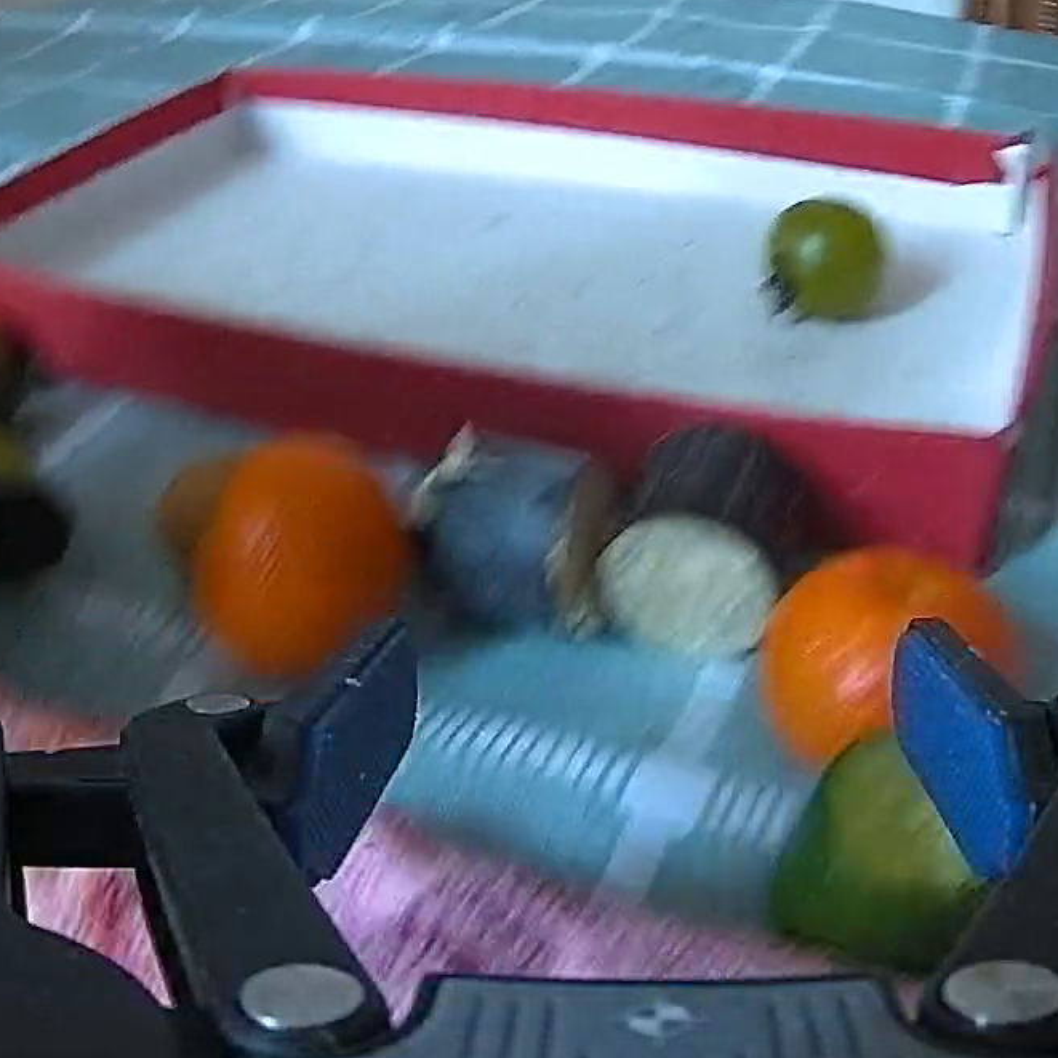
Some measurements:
Operator: Treating the picture as a map oriented with north at the top, which is further south: the green tomato seen at (823, 248) or the green cut fruit seen at (876, 884)?
Robot: The green cut fruit
Operator: Would the camera flash's light be stronger by the time it reached the green cut fruit seen at (876, 884) than at the green tomato seen at (823, 248)?
Robot: Yes
Operator: With one ping from a sonar on the camera, would it pick up the echo off the green tomato seen at (823, 248) before the one off the green cut fruit seen at (876, 884)?
Robot: No
Operator: Treating the image as a 2D array with row 0 at the bottom, is the green cut fruit seen at (876, 884) in a lower-numbered row than the green tomato seen at (823, 248)?
Robot: Yes
Operator: If the robot turns its camera a little to the left, does the green tomato seen at (823, 248) move toward the middle of the view?
Robot: No
